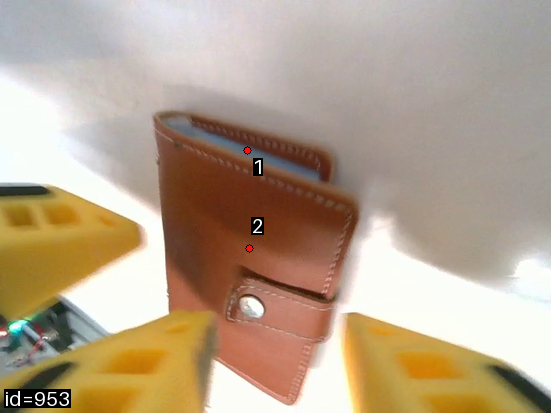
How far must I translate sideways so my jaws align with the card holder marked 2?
0.010 m to the left
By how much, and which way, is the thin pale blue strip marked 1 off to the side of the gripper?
0.011 m to the left
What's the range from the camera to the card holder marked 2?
0.114 m
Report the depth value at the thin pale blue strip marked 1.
0.114 m
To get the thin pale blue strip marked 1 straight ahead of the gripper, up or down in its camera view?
up
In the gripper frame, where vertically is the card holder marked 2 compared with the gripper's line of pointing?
0.008 m up
